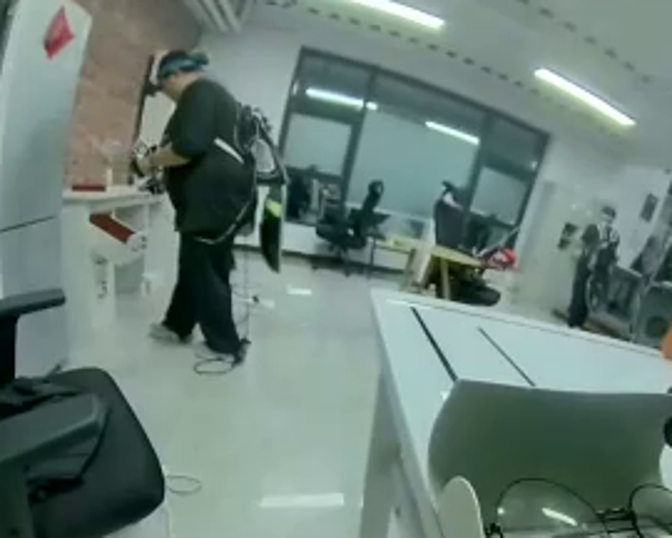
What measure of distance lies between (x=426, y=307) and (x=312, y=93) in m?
5.049

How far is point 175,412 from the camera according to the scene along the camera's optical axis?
157.3 cm

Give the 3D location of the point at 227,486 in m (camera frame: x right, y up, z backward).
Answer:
(-0.404, -0.670, -1.163)

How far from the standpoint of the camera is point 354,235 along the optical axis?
4809 millimetres

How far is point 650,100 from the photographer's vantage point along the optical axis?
3176 mm

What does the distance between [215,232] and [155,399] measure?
30.21 inches

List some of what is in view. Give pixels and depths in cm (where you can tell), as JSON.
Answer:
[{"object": "lid", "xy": [551, 432], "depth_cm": 13.8}, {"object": "glasses", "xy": [581, 509]}]

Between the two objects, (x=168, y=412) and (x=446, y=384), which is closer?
(x=446, y=384)

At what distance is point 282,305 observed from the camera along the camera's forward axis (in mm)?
3175

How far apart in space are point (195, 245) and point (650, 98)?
429.2 cm

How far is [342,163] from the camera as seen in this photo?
5128 mm

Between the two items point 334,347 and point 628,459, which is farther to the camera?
point 334,347

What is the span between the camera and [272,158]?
6.425ft

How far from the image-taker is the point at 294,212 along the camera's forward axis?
17.148 feet

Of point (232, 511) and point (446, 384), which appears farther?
point (232, 511)

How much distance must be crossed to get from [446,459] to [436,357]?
16.2cm

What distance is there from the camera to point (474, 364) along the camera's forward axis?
305 millimetres

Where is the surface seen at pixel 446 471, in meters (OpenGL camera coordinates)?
(0.046, -0.092, -0.152)
